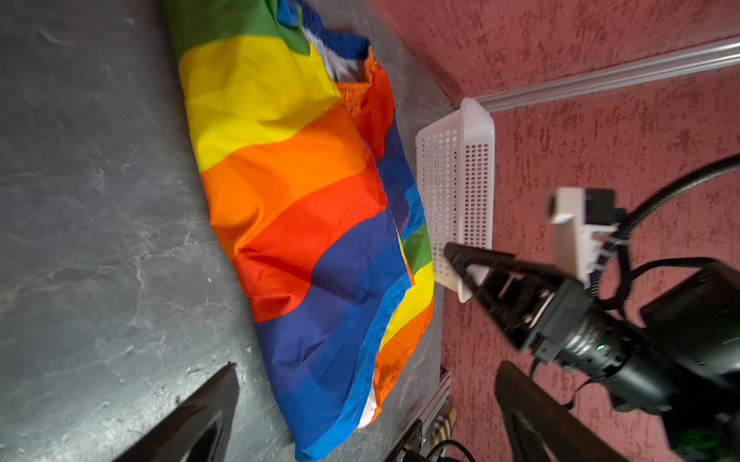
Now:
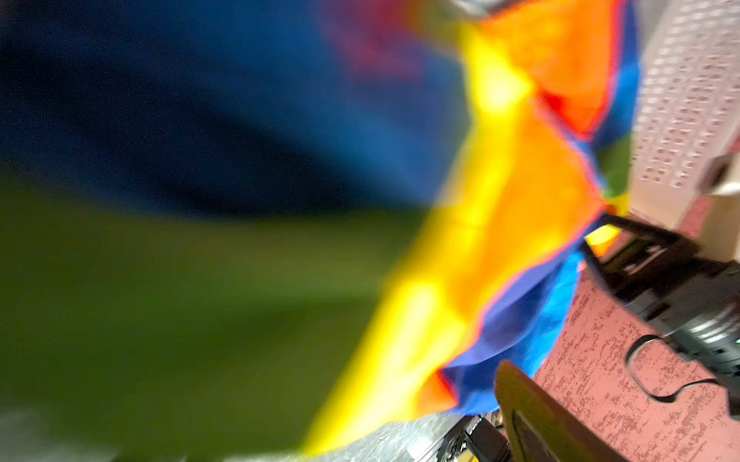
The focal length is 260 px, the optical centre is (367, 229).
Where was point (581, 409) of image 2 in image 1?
hidden
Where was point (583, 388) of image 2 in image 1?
hidden
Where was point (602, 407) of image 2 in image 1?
hidden
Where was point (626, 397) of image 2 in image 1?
hidden
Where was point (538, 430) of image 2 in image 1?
on the gripper
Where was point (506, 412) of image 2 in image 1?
on the gripper
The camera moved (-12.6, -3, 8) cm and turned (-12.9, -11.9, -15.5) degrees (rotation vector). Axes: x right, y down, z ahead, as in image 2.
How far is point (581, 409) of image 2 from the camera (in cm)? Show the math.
Match in image 1: hidden, so can't triangulate
Estimated depth ≈ 63.4 cm
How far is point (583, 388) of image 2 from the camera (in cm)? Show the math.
Match in image 1: hidden, so can't triangulate
Estimated depth ≈ 63.1 cm
